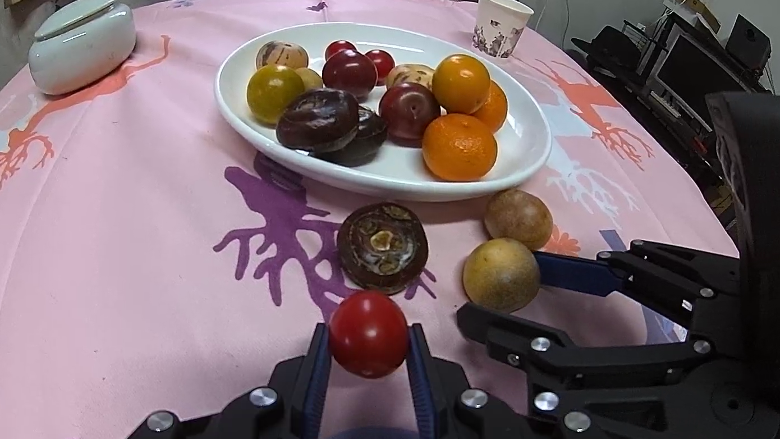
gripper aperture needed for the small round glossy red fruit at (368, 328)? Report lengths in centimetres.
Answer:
2.6 cm
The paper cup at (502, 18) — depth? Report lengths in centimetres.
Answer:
31.8 cm
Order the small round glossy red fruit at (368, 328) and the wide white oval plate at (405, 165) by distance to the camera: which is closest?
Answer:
The small round glossy red fruit
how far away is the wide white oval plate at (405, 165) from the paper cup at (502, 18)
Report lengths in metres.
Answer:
0.275 m
